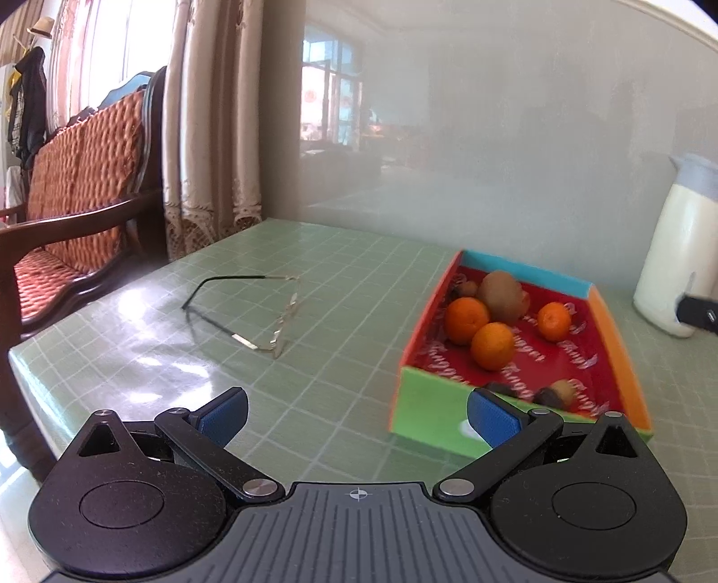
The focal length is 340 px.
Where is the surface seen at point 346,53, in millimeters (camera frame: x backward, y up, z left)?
(-481, 471, 23)

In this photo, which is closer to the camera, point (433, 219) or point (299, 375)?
point (299, 375)

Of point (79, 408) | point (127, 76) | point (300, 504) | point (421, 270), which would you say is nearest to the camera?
point (300, 504)

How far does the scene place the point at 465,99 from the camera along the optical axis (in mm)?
445

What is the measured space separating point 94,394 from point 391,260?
39.7 centimetres

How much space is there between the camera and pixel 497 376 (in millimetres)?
259

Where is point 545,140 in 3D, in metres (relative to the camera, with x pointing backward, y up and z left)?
(-0.420, 0.269, -0.294)

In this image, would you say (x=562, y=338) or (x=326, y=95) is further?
(x=326, y=95)

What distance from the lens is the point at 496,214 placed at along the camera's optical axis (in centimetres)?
50.9

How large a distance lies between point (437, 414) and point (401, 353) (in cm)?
10.6

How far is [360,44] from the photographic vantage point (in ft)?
1.520

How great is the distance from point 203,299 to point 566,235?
539 mm

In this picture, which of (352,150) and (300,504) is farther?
(352,150)

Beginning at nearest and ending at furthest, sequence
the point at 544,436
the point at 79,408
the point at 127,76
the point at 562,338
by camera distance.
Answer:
the point at 544,436 < the point at 79,408 < the point at 562,338 < the point at 127,76

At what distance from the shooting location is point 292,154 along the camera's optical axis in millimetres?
615

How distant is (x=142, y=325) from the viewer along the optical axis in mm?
287

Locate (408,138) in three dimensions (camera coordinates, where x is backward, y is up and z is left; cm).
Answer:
(-51.6, 29.4, -8.5)

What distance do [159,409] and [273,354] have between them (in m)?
0.105

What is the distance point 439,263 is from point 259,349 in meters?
0.300

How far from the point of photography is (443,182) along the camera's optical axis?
0.525m

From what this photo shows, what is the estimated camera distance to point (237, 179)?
1.970ft

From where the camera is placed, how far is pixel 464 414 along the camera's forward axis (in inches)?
6.80

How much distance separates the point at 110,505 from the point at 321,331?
26.3 centimetres
